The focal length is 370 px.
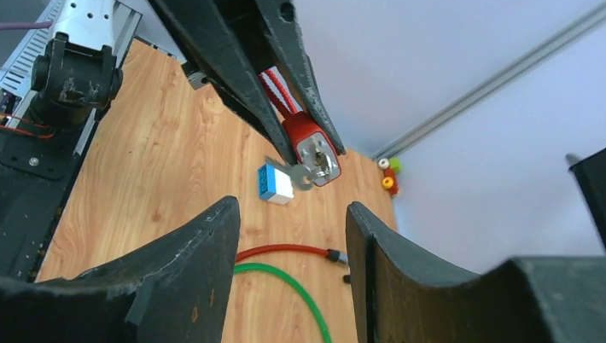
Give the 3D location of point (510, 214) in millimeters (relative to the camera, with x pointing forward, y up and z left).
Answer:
(745, -88, -426)

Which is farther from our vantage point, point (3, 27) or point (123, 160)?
point (123, 160)

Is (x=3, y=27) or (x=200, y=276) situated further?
(x=3, y=27)

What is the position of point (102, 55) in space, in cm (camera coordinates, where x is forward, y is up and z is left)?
(43.5, 14.0, 24.0)

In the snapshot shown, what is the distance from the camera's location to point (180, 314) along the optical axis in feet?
0.253

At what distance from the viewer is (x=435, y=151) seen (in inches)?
37.44

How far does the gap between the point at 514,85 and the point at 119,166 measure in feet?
2.756

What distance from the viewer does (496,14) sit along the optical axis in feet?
2.417

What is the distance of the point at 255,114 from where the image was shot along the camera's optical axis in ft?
0.624

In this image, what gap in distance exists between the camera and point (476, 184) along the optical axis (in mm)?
826

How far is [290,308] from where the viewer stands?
614 millimetres

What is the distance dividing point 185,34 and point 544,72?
86.9 centimetres

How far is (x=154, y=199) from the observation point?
55.3cm

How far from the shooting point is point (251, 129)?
0.764m

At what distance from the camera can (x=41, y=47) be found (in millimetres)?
548

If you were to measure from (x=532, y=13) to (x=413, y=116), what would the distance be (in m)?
0.342

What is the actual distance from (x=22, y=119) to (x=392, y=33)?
2.188 feet

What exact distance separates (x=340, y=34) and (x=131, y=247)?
568 millimetres

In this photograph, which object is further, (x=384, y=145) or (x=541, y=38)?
(x=384, y=145)

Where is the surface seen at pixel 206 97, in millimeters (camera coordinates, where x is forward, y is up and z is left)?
(726, 147, 191)

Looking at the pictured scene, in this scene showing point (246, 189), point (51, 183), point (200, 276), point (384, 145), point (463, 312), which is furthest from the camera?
point (384, 145)

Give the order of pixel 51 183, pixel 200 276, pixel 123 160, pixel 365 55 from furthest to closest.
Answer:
pixel 365 55 → pixel 123 160 → pixel 51 183 → pixel 200 276

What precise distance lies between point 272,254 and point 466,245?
438 millimetres
